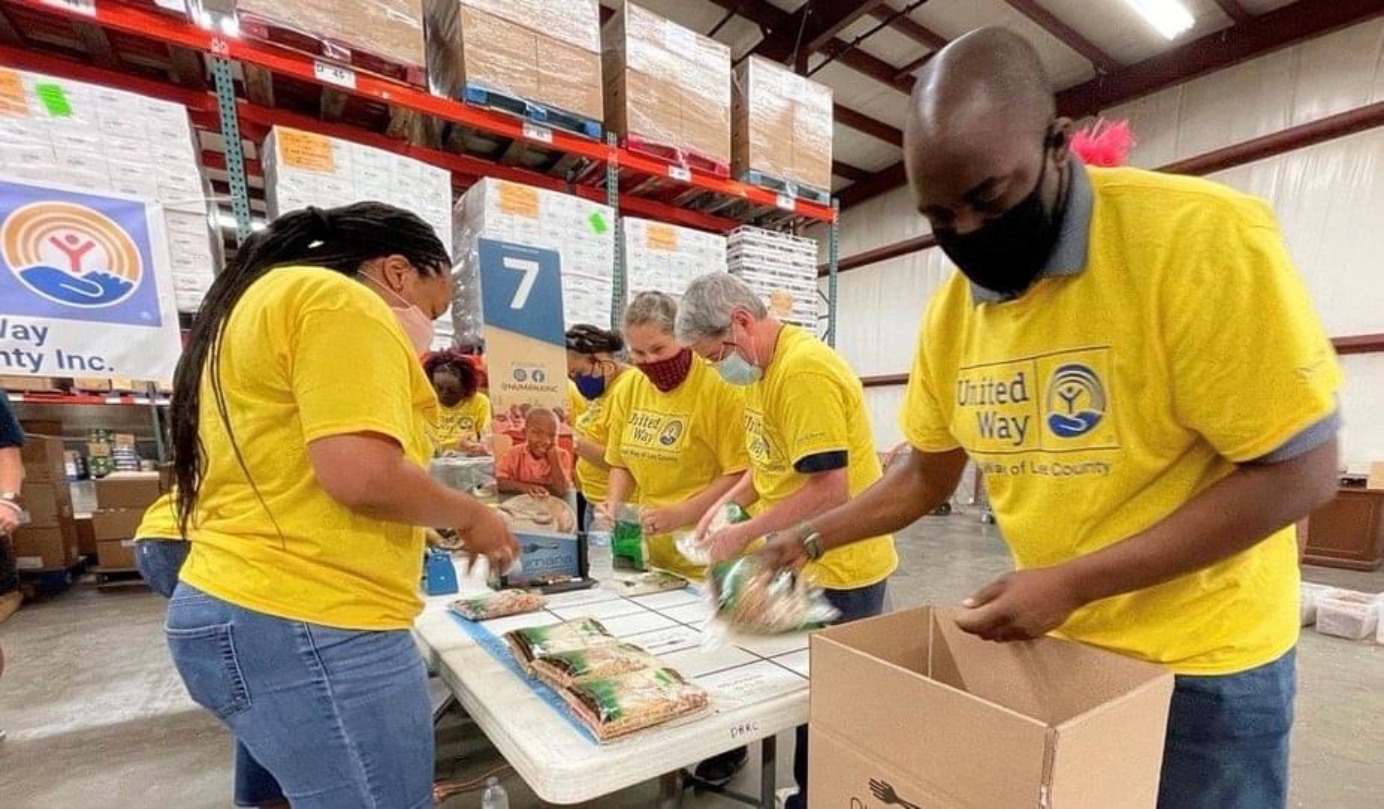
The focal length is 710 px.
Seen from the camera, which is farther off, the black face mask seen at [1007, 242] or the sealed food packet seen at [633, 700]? the sealed food packet
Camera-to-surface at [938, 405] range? approx. 90.0 cm
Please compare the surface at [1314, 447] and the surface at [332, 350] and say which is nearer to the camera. the surface at [1314, 447]
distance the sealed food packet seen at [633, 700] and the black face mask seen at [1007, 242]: approx. 64.6 cm
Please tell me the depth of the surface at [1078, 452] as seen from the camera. approx. 72.5 cm
